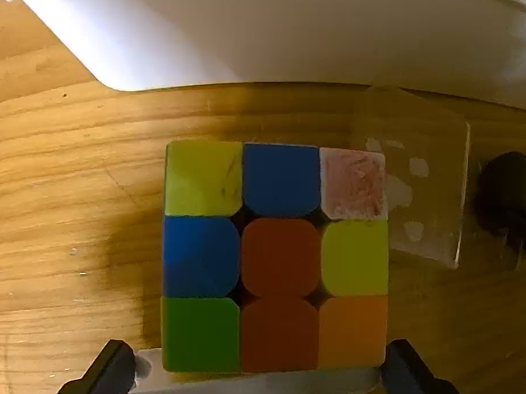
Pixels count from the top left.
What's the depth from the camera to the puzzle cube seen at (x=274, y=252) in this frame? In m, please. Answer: About 0.080 m
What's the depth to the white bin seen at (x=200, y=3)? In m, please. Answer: About 0.074 m
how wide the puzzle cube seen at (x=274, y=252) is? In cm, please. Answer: About 5.3 cm
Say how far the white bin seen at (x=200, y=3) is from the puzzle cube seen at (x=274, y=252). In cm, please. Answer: About 6.6 cm
